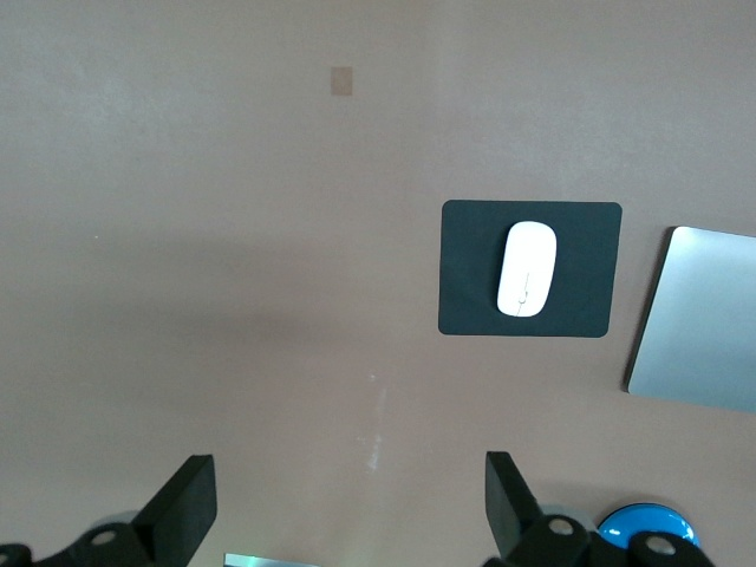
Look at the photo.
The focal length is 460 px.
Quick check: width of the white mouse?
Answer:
0.060 meters
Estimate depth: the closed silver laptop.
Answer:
0.548 meters
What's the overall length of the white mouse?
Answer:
0.113 meters
